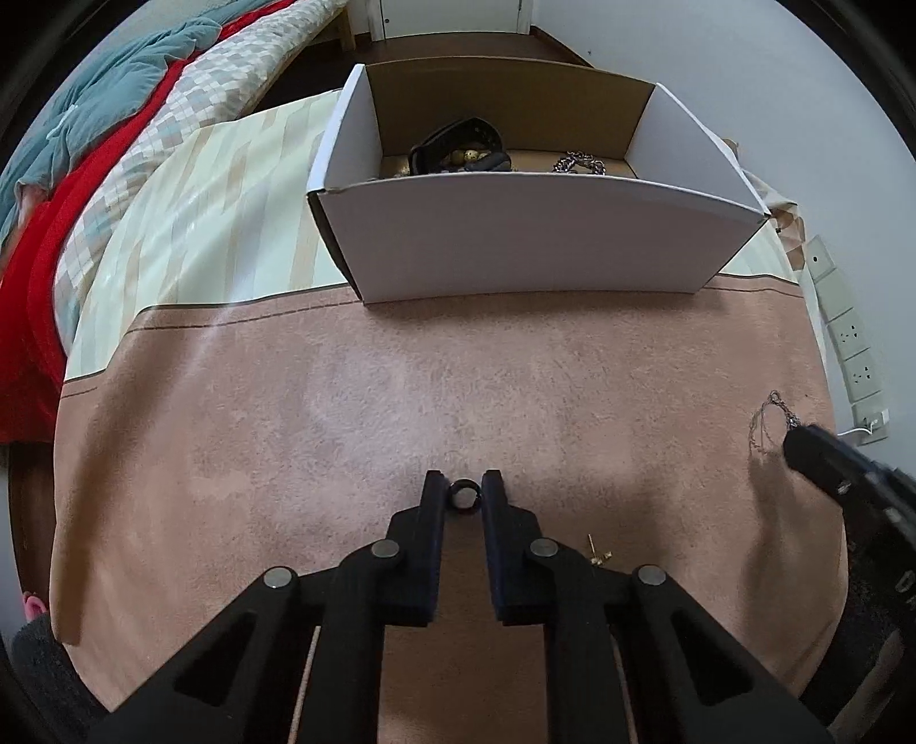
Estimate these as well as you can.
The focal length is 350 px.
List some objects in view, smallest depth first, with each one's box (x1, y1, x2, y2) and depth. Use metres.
1. white cardboard box: [307, 57, 768, 303], 0.092 m
2. silver chain bracelet: [553, 151, 606, 175], 0.184 m

